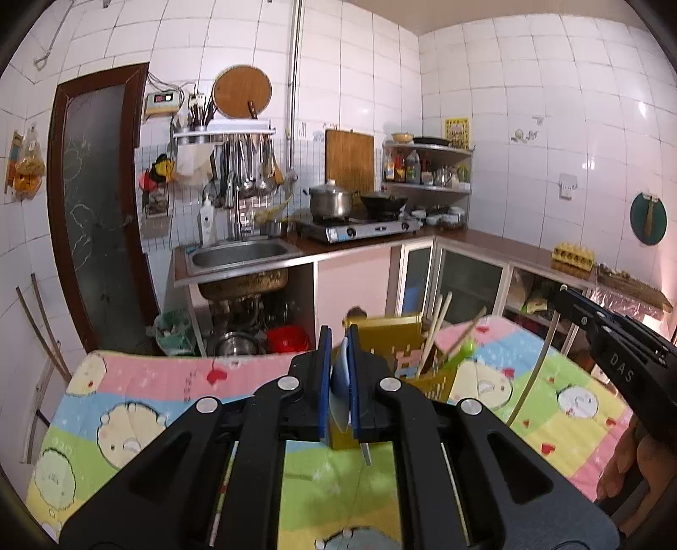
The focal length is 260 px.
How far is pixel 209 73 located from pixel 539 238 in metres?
2.448

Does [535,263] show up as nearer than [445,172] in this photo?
Yes

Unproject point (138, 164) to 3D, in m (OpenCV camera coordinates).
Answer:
(-1.082, -0.567, 1.023)

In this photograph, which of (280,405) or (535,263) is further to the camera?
(535,263)

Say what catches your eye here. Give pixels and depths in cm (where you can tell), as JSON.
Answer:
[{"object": "yellow utensil basket", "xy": [406, 360], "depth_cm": 34.8}, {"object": "blue spoon", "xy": [341, 387]}]

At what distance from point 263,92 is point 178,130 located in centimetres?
56.5

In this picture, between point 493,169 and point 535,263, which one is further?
point 493,169

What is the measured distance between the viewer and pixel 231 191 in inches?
43.45

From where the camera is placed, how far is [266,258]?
1.081 metres

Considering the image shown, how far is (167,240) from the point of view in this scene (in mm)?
1250

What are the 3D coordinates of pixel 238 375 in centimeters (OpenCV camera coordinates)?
(-17.9, 18.9, 41.5)

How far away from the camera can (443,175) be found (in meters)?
1.823

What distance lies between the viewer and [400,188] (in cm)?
209.4

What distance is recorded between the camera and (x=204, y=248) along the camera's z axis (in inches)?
49.15

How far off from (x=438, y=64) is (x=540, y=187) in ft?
4.804

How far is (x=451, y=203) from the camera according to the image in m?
2.061

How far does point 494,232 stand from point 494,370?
1.755 meters

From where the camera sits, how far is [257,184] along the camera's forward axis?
139.2 centimetres
